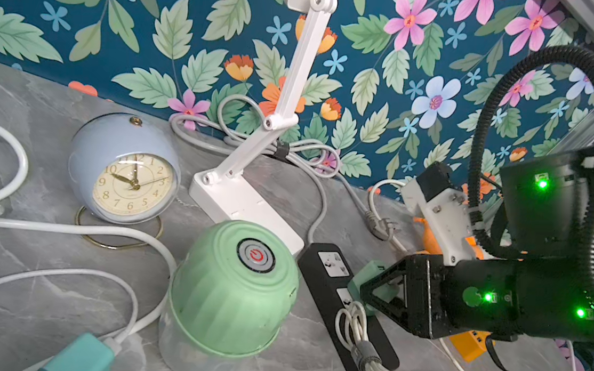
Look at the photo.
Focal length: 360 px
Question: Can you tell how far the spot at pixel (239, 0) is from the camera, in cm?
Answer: 47.5 centimeters

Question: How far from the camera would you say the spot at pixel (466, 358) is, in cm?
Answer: 45.6 centimeters

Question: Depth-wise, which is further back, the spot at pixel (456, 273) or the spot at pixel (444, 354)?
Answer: The spot at pixel (444, 354)

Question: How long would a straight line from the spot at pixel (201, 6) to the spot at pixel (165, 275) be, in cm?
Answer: 31.0 centimeters

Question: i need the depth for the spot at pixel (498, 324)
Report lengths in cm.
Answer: 26.7 centimeters

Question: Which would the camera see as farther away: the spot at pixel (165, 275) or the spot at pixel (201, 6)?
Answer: The spot at pixel (201, 6)

